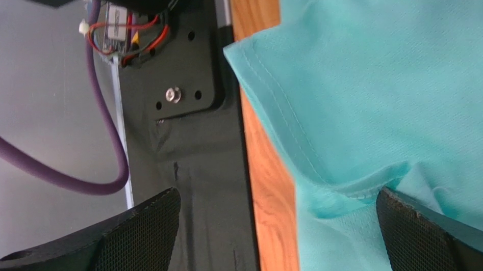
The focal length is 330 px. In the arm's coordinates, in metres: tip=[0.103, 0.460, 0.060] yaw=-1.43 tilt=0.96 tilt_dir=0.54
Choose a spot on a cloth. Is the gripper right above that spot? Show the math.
Cloth: pixel (425, 80)
Going straight down, the gripper lands at: (303, 186)
Gap right in the picture ≈ 0.058 m
Gap up in the picture ≈ 0.050 m
Picture right, in the arm's axes = (cos(yaw), sin(yaw)) = (cos(-1.43), sin(-1.43)) = (0.140, -0.990)
Picture up, in the arm's axes = (-sin(yaw), cos(yaw)) = (0.990, 0.140)
Move = gap right × picture right + gap up × picture up = 0.058 × (0.140, -0.990) + 0.050 × (0.990, 0.140) = (0.058, -0.050) m
Goal = tip + move = (0.103, 0.460) + (0.058, -0.050) = (0.161, 0.410) m
Distance to move = √(0.058² + (-0.050)²) = 0.077 m
Lined up (within 0.02 m)? 0.077 ≥ 0.02, so no
